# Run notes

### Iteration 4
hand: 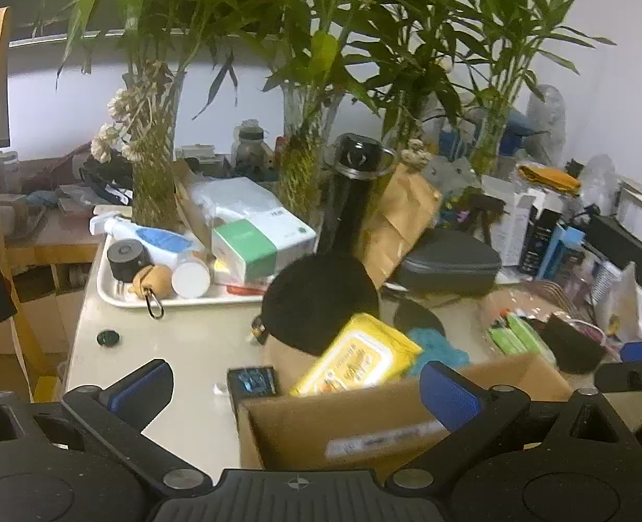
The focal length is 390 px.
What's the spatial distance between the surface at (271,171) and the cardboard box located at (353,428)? Approximately 826 mm.

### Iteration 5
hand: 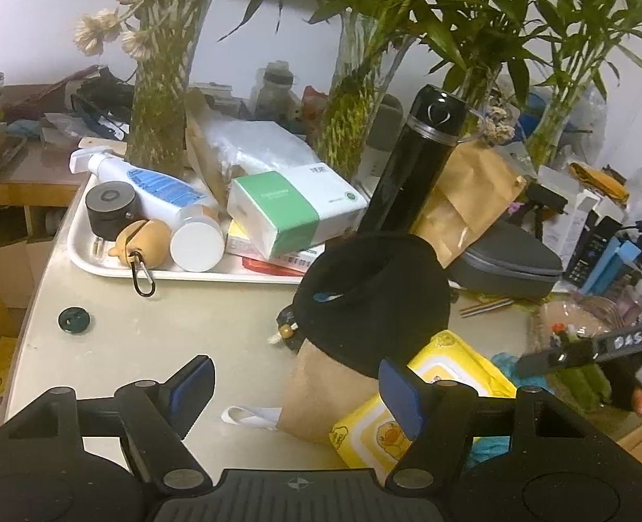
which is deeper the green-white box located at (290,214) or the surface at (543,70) The surface at (543,70).

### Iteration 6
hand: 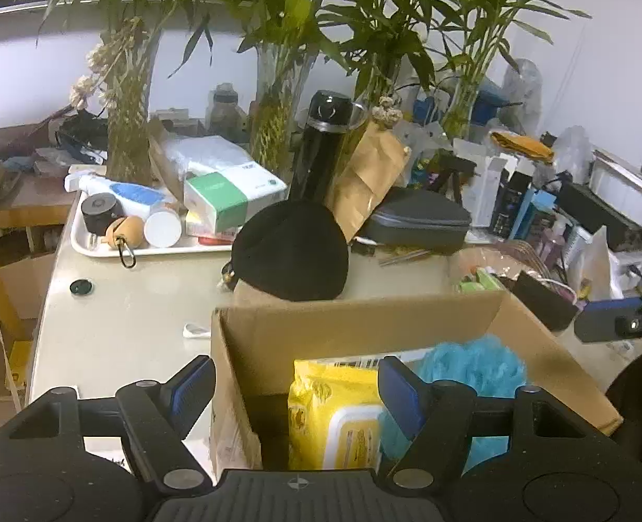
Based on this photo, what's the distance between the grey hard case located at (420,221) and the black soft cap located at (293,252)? Approximately 279 mm.
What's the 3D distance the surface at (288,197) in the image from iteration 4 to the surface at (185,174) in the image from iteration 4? Approximately 198 mm.
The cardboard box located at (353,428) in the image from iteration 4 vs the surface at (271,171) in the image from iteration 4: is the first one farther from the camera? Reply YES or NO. NO.
